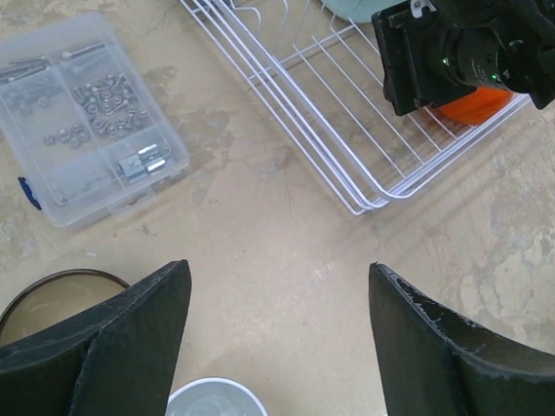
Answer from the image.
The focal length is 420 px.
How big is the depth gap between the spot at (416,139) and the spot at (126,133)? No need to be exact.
67 mm
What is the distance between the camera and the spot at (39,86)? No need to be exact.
423 mm
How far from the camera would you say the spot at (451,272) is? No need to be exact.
449 mm
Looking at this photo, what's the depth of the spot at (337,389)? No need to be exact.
394 mm
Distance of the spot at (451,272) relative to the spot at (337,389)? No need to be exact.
174 mm
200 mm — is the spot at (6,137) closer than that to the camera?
no
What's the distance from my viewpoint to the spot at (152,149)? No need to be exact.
416 mm
